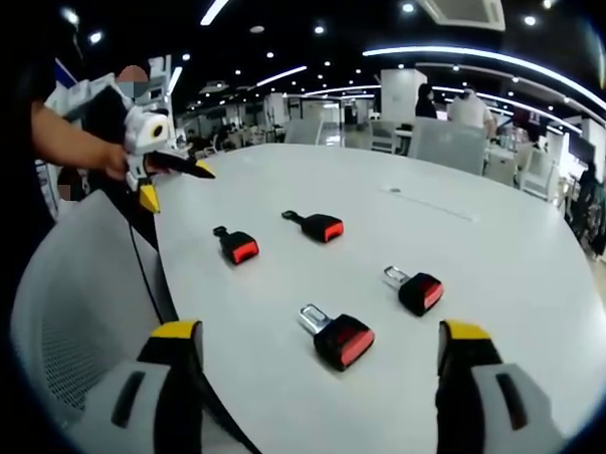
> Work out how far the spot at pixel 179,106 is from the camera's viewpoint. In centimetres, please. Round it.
497cm
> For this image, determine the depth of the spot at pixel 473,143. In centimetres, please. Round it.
76cm
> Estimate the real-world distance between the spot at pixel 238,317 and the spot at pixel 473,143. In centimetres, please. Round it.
122cm
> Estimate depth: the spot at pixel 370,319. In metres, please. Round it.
0.22m
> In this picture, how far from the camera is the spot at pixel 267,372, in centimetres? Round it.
17cm
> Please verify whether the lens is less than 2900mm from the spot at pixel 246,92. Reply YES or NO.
NO
